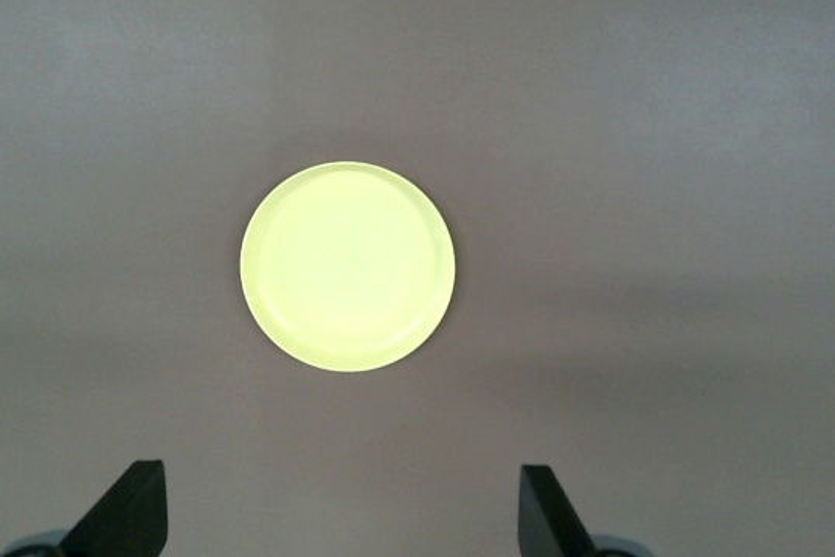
The left/right gap between the gripper fingers and the yellow plate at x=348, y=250 measures 2 cm to the left.
The along-axis distance from the fingertips to the yellow plate works out to 37 cm.
Aiming the end effector at the yellow plate requires, in the camera image, a move up.
